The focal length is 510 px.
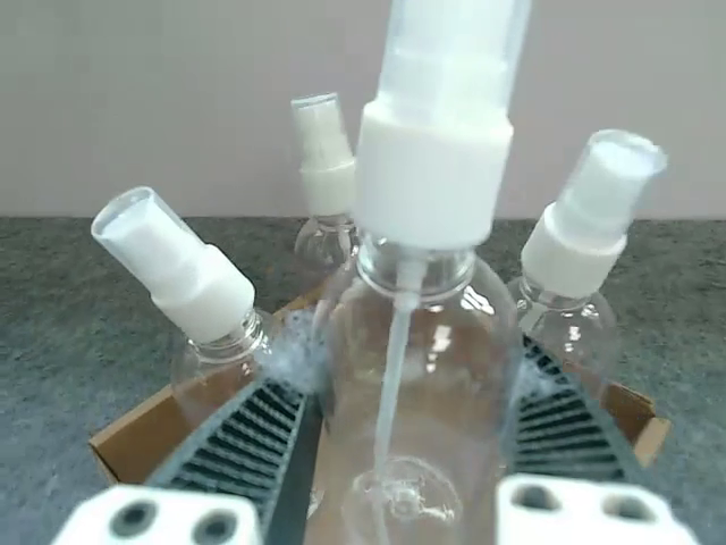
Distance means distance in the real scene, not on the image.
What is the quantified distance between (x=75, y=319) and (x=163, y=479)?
0.272m

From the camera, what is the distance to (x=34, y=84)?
33.9cm

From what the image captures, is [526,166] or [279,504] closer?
[279,504]

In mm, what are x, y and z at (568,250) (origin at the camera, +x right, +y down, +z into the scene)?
(53, -5, 131)

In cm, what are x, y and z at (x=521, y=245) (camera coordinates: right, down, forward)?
(10.2, -1.7, 32.8)

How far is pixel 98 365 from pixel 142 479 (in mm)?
97

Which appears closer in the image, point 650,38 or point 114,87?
point 650,38

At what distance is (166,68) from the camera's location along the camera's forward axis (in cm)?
32.0

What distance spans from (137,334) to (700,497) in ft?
0.928

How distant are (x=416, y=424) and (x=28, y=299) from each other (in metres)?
0.324

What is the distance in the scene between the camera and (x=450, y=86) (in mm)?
70

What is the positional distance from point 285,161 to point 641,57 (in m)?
0.221

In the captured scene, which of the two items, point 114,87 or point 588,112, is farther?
point 114,87

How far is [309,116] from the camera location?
0.173 m

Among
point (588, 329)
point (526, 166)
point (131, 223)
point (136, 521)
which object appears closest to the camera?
point (136, 521)

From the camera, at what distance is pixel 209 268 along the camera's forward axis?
0.131m

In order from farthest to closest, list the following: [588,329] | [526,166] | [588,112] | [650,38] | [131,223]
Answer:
[526,166]
[588,112]
[650,38]
[588,329]
[131,223]

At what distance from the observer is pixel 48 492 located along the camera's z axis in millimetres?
223

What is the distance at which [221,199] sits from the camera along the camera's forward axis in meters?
0.377

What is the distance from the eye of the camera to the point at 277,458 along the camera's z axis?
0.087 meters

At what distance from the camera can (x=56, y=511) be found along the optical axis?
215 millimetres

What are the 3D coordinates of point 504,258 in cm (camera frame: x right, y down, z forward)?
(8.9, -0.8, 32.0)

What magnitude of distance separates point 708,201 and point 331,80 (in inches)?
9.82
